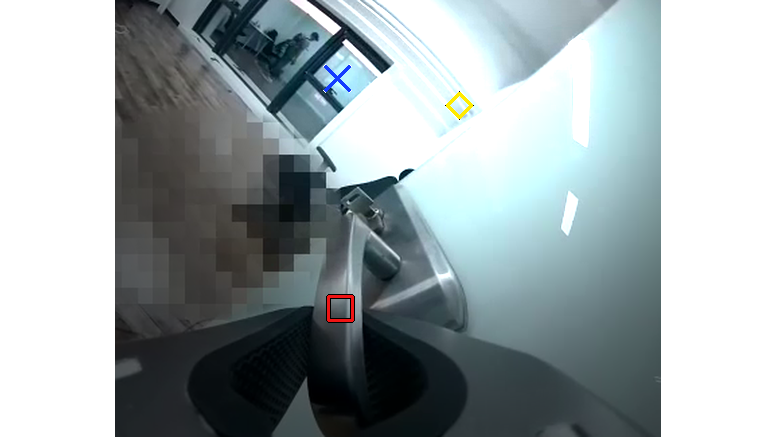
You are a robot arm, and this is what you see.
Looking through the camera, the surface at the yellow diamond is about 2.2 m away.
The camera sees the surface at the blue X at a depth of 2.2 m.
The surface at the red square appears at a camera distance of 0.1 m.
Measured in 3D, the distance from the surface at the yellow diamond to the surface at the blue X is 1.5 m.
